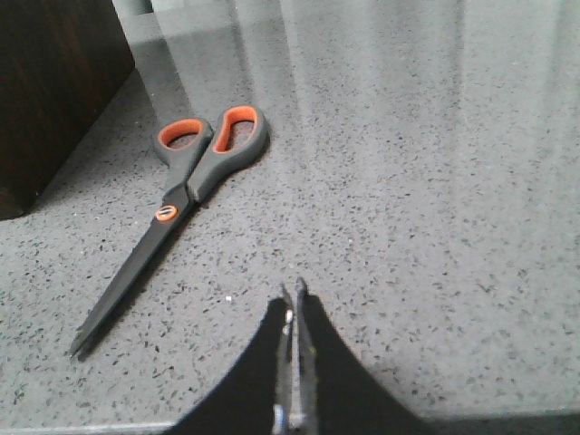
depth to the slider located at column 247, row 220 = Slider not visible
